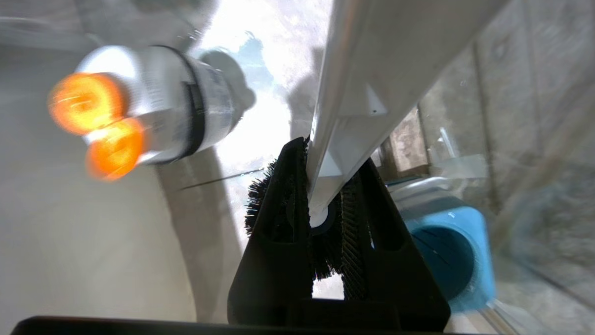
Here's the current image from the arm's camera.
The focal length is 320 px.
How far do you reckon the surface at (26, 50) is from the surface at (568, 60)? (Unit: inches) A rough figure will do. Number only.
24
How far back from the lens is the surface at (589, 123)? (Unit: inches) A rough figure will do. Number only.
17
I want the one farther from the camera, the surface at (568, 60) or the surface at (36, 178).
surface at (568, 60)
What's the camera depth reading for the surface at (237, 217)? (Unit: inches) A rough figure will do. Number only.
18
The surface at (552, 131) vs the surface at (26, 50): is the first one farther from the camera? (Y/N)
Y
